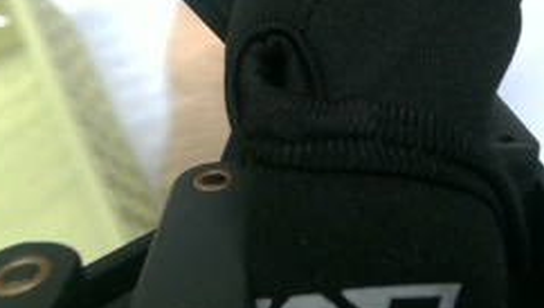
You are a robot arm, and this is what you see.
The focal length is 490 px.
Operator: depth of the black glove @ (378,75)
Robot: The depth is 7.1cm.
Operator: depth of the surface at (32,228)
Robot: The depth is 25.1cm.
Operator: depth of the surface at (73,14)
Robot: The depth is 28.6cm.
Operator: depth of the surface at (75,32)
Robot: The depth is 27.4cm.
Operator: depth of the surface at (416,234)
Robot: The depth is 6.2cm.
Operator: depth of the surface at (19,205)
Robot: The depth is 25.6cm.
